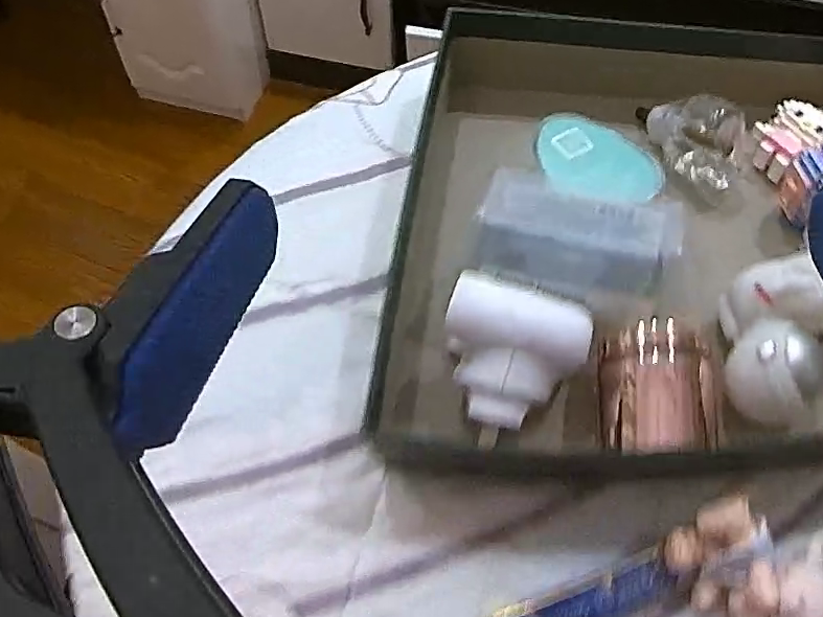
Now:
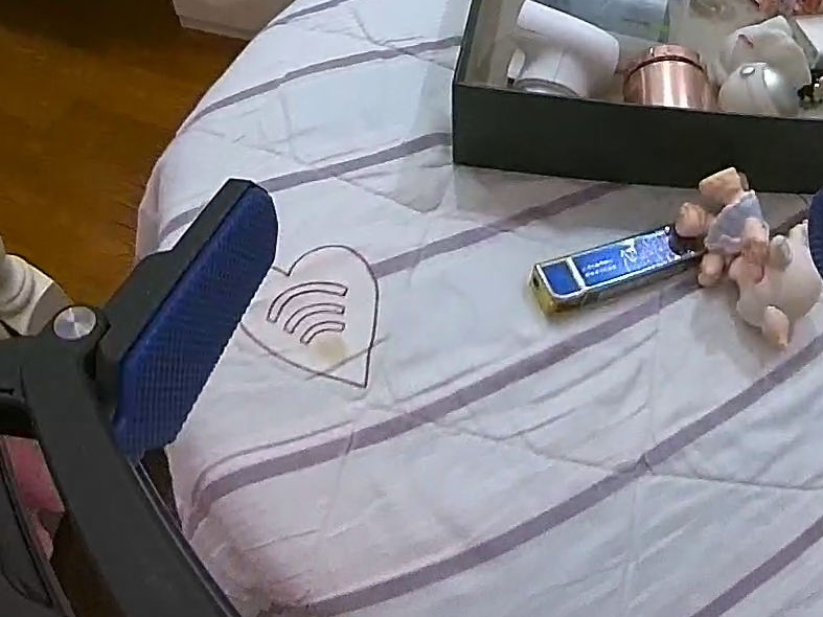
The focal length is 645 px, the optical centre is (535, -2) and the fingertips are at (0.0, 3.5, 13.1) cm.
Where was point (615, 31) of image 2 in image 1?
[587, 298]
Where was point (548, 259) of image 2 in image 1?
[505, 614]
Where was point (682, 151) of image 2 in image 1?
[675, 471]
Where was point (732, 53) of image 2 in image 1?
[744, 306]
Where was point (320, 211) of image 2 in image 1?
[228, 532]
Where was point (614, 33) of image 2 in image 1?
[586, 303]
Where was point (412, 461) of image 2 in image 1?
out of view
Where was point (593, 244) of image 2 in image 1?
[561, 584]
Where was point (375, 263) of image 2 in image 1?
[299, 599]
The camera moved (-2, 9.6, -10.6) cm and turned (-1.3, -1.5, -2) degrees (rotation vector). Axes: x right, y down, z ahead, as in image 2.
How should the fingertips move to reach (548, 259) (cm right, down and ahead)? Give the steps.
Match in image 1: (505, 614)
Lens distortion: too large to triangulate
Estimated depth: about 25.6 cm
Right of the camera: about 0.5 cm
Down from the camera: about 11.0 cm
From the fingertips = (right, down, depth) - fingertips = (0.5, 11.0, 25.6) - (0.0, 3.5, 13.1) = (0.5, 7.5, 12.5) cm
Between the fingers? no
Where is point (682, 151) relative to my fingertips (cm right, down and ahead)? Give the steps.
Match in image 1: (675, 471)
Lens distortion: too large to triangulate
Estimated depth: about 29.1 cm
Right of the camera: about 6.9 cm
Down from the camera: about 7.2 cm
From the fingertips = (right, down, depth) - fingertips = (6.9, 7.2, 29.1) - (0.0, 3.5, 13.1) = (6.9, 3.7, 16.0) cm
Between the fingers? no
